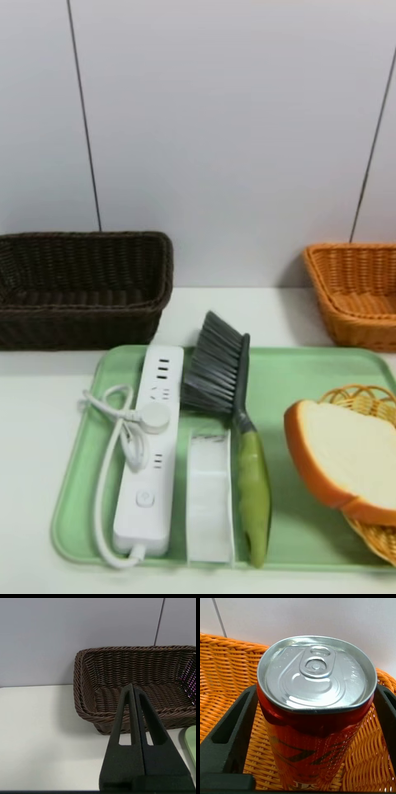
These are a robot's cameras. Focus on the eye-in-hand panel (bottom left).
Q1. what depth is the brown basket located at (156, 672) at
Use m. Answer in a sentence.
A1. Measured from the camera, the brown basket located at (156, 672) is 0.429m away.

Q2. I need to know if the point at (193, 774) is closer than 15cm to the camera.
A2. no

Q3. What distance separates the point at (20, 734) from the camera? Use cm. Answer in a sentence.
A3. The distance between the lens and the point at (20, 734) is 37.0cm.

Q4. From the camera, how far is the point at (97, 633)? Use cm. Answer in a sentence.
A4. From the lens, the point at (97, 633) is about 38.0cm away.

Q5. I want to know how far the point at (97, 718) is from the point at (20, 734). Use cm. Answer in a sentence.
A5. The segment joining the point at (97, 718) and the point at (20, 734) has a length of 19.2cm.

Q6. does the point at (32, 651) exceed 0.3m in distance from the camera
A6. yes

